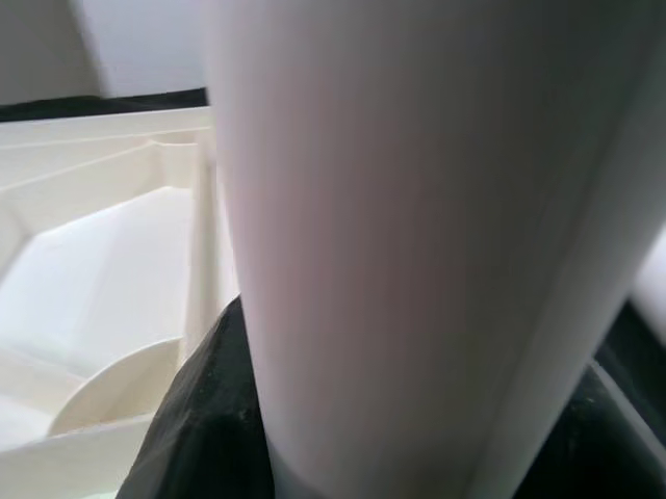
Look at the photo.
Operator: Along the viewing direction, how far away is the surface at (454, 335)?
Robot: 53 millimeters
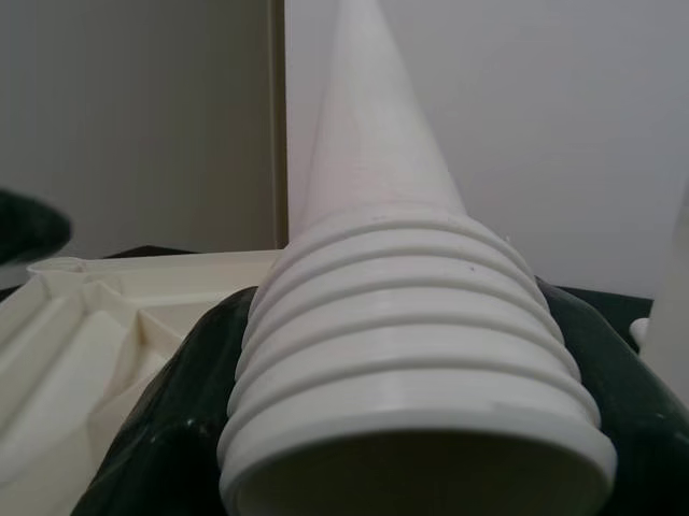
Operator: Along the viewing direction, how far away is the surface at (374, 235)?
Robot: 59 millimeters
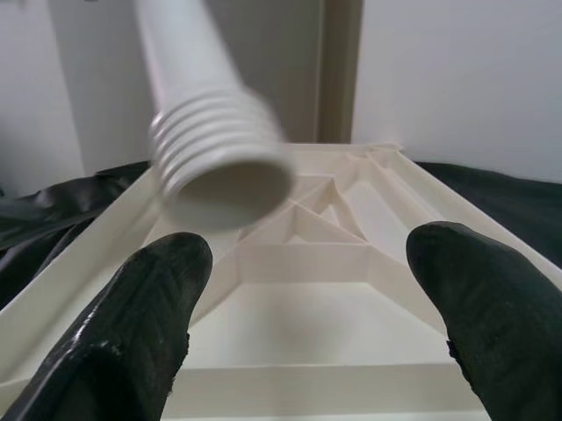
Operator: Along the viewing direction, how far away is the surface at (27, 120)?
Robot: 848 millimeters
